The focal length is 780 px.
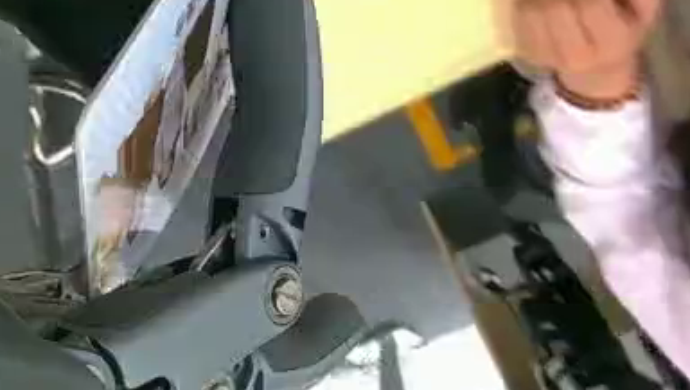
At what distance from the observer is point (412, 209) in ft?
8.87

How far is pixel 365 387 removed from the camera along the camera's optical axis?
4172mm

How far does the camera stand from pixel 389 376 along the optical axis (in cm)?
370.4

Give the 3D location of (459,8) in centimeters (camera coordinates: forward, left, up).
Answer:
(51.8, -7.2, 12.2)

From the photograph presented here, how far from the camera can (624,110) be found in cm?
64.6

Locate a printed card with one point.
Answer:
[191, 58]

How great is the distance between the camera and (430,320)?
12.767 ft

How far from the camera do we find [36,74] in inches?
58.52

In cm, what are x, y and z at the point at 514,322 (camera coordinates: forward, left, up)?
(209.8, -41.1, -31.5)

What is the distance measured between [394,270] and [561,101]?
2.51 metres

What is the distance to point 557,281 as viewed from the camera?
76.93 inches

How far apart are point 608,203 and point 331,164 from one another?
153.5 cm

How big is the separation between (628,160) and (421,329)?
3.33m

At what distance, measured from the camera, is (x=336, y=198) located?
2.46 meters

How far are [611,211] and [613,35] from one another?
25.9 cm
